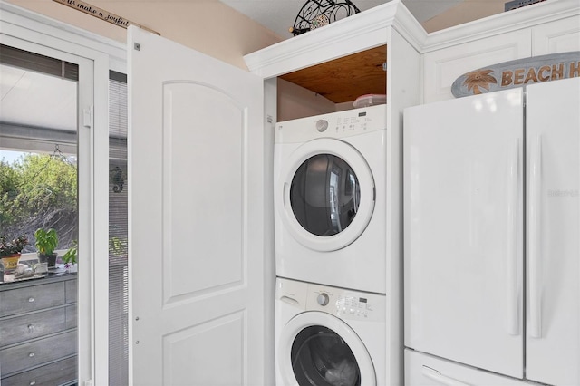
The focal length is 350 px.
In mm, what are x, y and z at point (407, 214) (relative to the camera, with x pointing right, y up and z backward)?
(505, -92, -1516)

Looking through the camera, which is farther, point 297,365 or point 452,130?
point 297,365

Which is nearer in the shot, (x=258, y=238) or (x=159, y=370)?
(x=159, y=370)

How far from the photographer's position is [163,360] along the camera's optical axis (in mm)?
1406

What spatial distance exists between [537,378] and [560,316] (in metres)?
0.23

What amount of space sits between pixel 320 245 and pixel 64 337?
1168 millimetres

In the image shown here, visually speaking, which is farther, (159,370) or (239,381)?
(239,381)

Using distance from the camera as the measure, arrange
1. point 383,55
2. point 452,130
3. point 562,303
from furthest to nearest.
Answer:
point 383,55 > point 452,130 > point 562,303

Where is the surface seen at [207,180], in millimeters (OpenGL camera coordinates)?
(-367, 55, -1575)

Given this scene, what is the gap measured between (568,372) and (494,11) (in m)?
1.83

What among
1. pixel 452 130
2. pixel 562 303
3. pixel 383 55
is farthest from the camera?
pixel 383 55

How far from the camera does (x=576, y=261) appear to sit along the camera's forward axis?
3.81ft

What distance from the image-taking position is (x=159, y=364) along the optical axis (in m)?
1.38

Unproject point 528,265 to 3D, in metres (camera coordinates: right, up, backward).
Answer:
(0.83, -0.25, -1.22)

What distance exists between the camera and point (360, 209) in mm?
1581

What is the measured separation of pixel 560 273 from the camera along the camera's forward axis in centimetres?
118

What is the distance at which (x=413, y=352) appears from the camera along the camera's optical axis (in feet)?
4.90

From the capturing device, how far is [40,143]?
140cm

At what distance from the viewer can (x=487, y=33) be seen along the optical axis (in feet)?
5.06

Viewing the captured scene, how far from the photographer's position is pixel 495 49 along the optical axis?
60.4 inches

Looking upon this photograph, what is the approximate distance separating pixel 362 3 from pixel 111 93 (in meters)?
1.45

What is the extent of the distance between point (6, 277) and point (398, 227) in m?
1.57

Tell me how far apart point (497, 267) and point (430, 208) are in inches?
12.6
